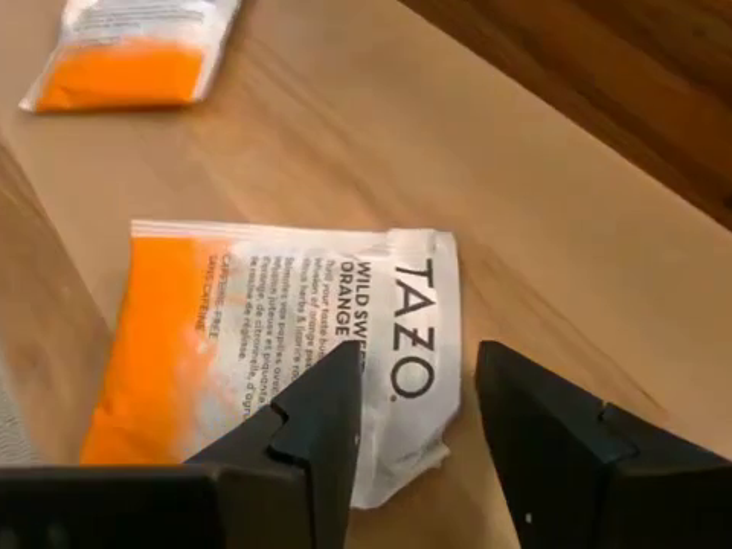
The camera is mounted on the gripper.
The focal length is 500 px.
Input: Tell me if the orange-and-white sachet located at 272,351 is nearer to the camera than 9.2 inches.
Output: yes
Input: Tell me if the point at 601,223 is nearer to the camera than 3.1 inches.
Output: no
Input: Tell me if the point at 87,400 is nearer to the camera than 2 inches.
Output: no
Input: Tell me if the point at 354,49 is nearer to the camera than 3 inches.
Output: no
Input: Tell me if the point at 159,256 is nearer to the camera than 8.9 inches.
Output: yes
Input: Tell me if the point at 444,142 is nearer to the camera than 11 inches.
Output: yes
